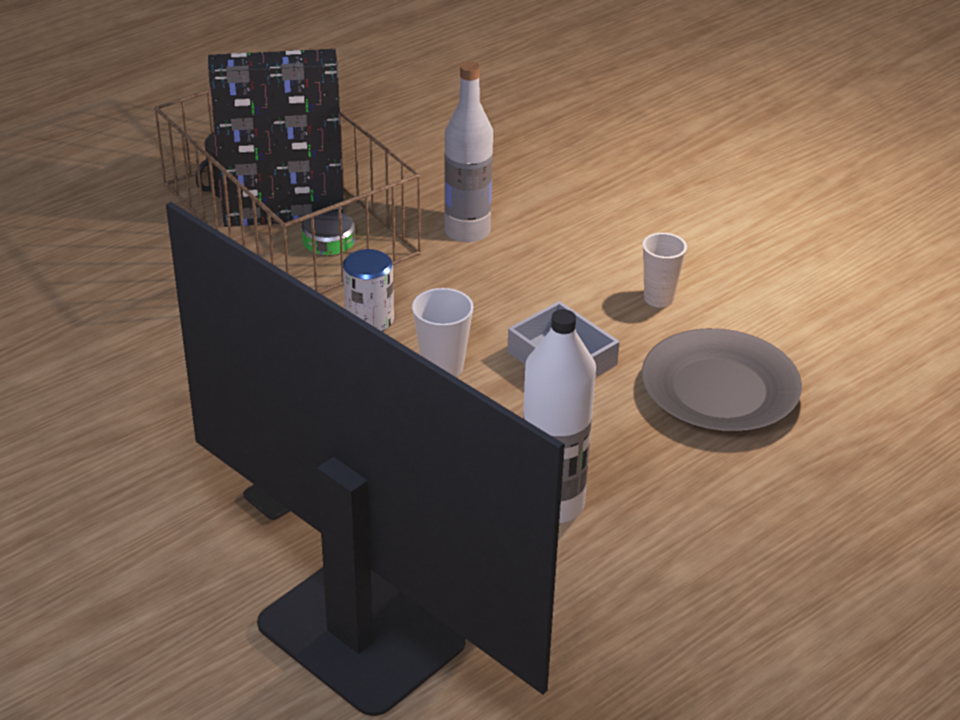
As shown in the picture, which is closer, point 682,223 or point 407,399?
point 407,399

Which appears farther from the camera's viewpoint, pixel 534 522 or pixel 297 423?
pixel 297 423

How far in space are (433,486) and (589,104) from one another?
1433mm

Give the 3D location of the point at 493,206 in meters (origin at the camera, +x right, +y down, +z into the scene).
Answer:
(0.023, -0.257, 2.699)

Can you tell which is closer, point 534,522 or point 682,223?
point 534,522

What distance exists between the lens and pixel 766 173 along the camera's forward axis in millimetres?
2793

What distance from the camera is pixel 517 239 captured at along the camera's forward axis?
2.62 m

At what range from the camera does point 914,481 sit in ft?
7.21

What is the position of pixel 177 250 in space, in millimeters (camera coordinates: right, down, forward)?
(-345, -125, 1835)

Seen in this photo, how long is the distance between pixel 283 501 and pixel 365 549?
0.16 metres

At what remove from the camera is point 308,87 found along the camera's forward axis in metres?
2.50

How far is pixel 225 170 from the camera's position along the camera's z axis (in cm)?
248.8

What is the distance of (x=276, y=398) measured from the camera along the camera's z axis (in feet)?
6.02

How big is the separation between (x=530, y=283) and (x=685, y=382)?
327mm

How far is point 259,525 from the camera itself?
211.0cm

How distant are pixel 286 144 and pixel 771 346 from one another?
2.700 ft

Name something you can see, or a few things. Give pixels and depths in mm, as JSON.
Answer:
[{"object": "cup", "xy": [443, 327], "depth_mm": 2268}, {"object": "monitor", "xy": [371, 478], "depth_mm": 1770}]

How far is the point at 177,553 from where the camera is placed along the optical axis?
2.07 metres
